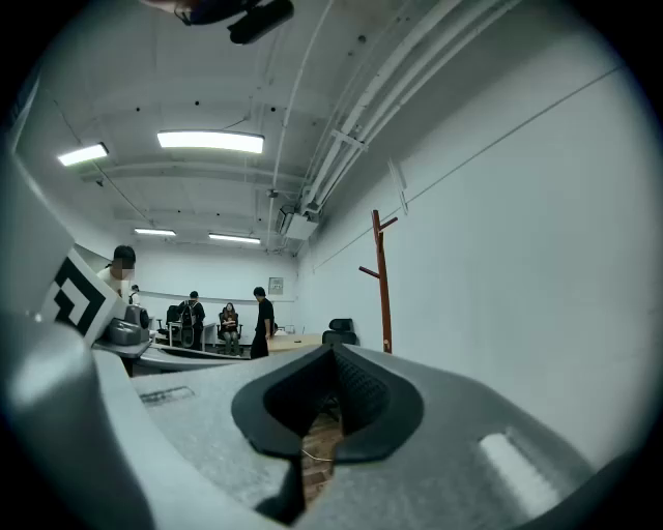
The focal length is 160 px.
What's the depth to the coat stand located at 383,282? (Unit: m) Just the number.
0.591
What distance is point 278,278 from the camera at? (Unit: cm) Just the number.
470.0
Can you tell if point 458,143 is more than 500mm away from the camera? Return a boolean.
true
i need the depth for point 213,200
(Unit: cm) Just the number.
269.5
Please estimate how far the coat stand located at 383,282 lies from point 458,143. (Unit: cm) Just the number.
119.9
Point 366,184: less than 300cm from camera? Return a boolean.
true
